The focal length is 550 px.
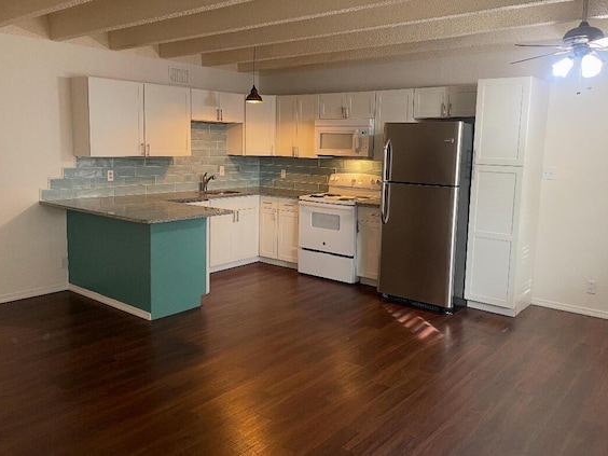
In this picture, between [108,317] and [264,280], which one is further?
[264,280]

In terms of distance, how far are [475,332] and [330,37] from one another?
305 cm

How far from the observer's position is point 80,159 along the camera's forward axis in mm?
5450

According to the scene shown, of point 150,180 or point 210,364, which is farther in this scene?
point 150,180

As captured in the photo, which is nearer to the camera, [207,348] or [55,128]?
[207,348]

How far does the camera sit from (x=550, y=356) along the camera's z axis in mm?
4063

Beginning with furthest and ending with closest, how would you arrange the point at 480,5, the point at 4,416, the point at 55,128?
the point at 55,128 → the point at 480,5 → the point at 4,416

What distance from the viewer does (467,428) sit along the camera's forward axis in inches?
119

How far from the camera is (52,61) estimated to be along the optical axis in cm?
513

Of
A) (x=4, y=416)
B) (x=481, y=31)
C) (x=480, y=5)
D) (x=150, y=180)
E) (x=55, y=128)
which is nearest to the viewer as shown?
(x=4, y=416)

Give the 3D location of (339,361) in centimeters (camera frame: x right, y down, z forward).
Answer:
(25, 95, 390)

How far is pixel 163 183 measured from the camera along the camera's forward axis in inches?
248

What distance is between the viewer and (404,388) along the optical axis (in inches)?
138

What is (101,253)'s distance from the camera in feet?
16.6

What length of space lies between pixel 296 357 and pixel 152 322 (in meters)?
1.39

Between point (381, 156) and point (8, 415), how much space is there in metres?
4.30

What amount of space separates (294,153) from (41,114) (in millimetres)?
2852

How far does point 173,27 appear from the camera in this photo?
479 cm

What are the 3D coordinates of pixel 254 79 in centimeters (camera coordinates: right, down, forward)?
(-65, -199, 730)

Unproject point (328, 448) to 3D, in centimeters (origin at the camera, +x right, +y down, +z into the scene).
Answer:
(12, 113, 279)

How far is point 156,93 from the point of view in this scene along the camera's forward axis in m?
5.66

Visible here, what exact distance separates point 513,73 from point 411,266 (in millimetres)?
2095

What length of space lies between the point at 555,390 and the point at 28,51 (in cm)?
510
